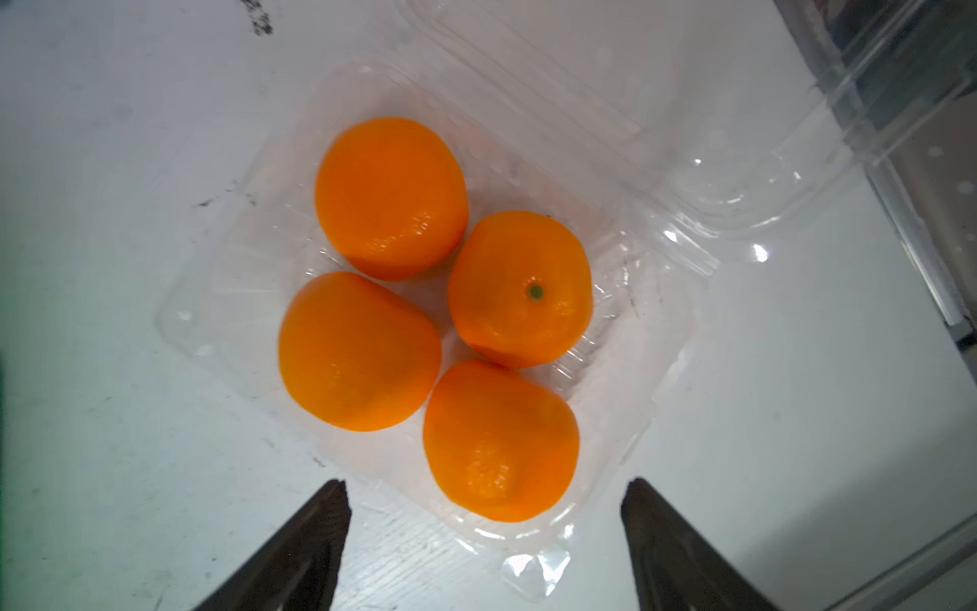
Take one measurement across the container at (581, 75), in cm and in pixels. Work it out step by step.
Physical span ≈ 27.1 cm
Opposite edges: (330, 76), (696, 334)
Apparent span = √((696 - 330)² + (334 - 76)²) = 448 px
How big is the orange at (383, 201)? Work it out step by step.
Physical span ≈ 6.9 cm
Opposite edges: (326, 234), (455, 160)
Apparent span = √((455 - 326)² + (234 - 160)²) = 149 px
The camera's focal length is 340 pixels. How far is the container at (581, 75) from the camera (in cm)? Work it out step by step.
Depth = focal length × physical span / apparent span = 340 × 27.1 / 448 = 20.6 cm
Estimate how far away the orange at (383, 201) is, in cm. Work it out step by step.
Depth = focal length × physical span / apparent span = 340 × 6.9 / 149 = 15.7 cm
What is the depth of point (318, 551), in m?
0.079
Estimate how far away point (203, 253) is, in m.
0.208
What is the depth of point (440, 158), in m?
0.159
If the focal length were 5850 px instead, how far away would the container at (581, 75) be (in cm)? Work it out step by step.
Depth = focal length × physical span / apparent span = 5850 × 27.1 / 448 = 353.9 cm
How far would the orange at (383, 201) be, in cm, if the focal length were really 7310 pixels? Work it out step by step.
Depth = focal length × physical span / apparent span = 7310 × 6.9 / 149 = 338.5 cm
